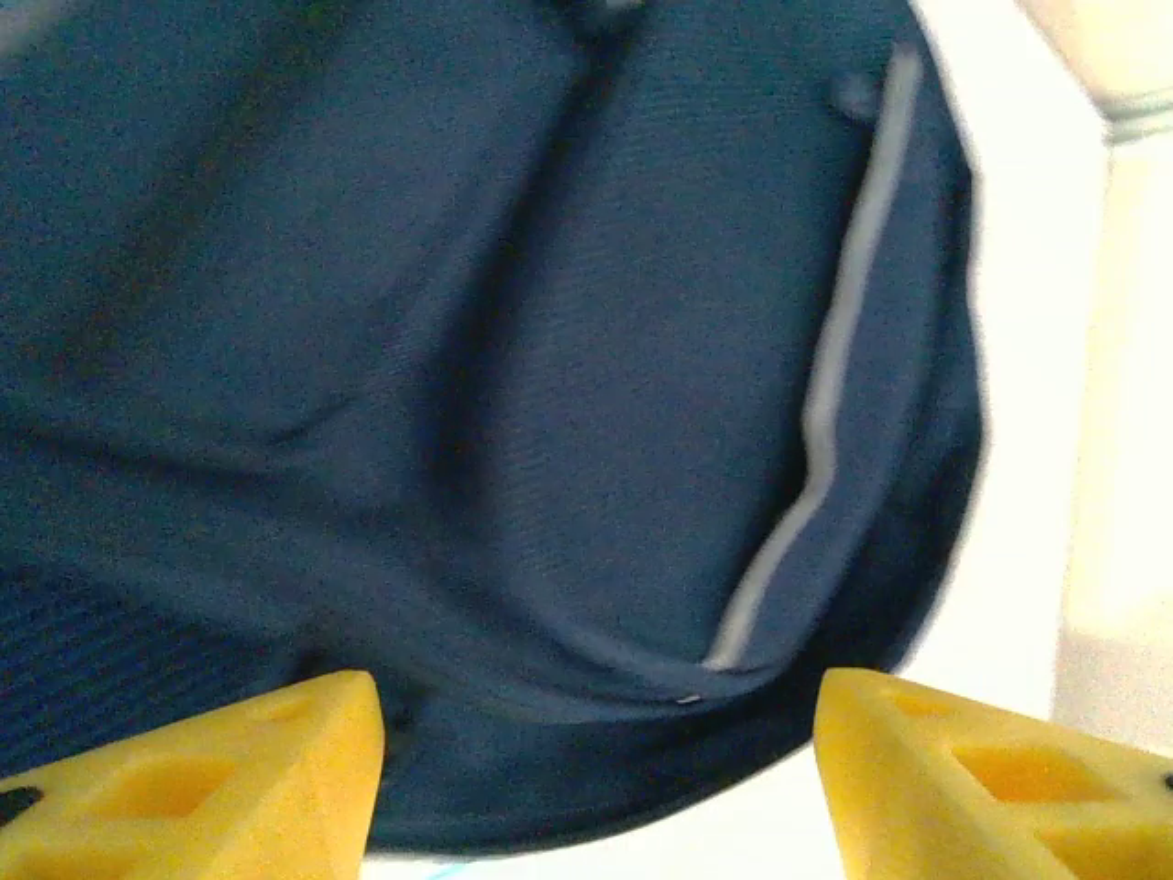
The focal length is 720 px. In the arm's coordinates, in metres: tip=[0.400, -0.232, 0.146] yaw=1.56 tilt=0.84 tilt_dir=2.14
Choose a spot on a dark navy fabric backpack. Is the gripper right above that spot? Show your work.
Dark navy fabric backpack: pixel (499, 356)
Where the gripper would land: (386, 618)
Offset right in the picture ≈ 0.024 m
Offset up in the picture ≈ 0.050 m
Picture right, in the arm's axes = (cos(yaw), sin(yaw)) = (cos(1.56), sin(1.56)) = (0.011, 1.000)
Picture up, in the arm's axes = (-sin(yaw), cos(yaw)) = (-1.000, 0.011)
Move = offset right · picture right + offset up · picture up = 0.024 · (0.011, 1.000) + 0.050 · (-1.000, 0.011) = (-0.050, 0.025) m
Goal = tip + move = (0.400, -0.232) + (-0.050, 0.025) = (0.350, -0.207) m
Distance to move = √((-0.050)² + 0.025²) = 0.056 m
Lined up (within 0.02 m)? 0.056 ≥ 0.02, so no
